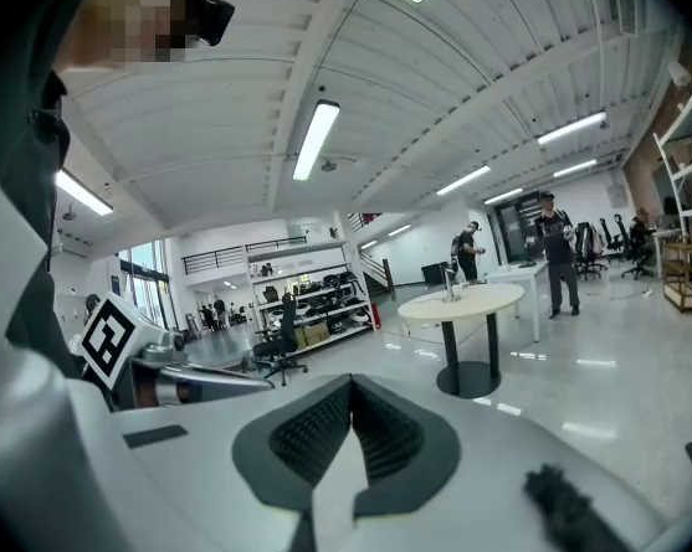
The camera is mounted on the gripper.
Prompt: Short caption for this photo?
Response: Gripper view of a bright workshop

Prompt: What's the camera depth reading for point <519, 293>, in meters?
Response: 0.96

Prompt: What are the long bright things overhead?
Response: Ceiling lights

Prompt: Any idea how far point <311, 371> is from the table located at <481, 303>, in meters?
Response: 2.27

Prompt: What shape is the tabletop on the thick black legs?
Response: The tabletop is round.

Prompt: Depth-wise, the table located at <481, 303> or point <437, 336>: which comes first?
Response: table located at <481, 303>

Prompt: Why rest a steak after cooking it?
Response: Resting helps the meat keep more of its juices when it is cut.

